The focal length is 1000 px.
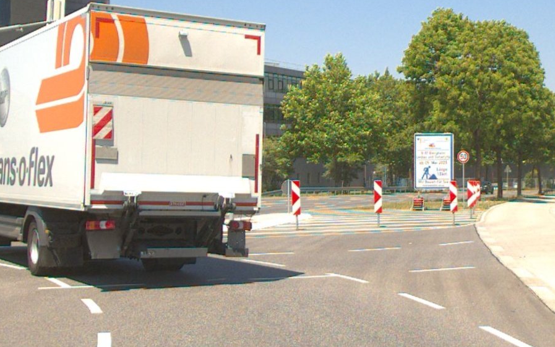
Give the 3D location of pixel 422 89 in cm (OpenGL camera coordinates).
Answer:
(1056, 586, -7243)

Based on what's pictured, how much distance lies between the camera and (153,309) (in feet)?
38.0

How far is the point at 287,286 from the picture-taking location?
14.0m

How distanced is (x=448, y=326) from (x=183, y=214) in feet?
15.3

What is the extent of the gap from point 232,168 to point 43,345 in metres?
5.01

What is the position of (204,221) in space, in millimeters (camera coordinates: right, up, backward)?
(-991, -626, -13819)

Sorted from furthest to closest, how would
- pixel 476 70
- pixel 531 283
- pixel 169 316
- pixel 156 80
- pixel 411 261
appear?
pixel 476 70
pixel 411 261
pixel 531 283
pixel 156 80
pixel 169 316

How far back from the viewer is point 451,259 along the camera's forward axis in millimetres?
18999

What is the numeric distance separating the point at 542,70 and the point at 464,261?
58086 mm

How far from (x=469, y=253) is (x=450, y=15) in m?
55.8

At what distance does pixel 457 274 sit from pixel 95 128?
627cm

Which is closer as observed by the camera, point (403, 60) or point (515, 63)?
point (515, 63)

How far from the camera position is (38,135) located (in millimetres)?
15497

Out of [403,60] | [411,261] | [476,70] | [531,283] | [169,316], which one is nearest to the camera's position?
[169,316]

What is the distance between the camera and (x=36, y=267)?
17283 mm

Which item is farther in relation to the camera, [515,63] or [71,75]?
[515,63]

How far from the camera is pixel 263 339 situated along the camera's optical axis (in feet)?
30.8

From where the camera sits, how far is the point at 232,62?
13.8m

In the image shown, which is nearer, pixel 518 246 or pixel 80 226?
pixel 80 226

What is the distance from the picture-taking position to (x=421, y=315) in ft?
35.7

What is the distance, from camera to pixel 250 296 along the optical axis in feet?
42.1

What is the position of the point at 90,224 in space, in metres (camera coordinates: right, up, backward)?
(-2.76, -0.72, -15.18)

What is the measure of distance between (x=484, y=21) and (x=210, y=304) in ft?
204
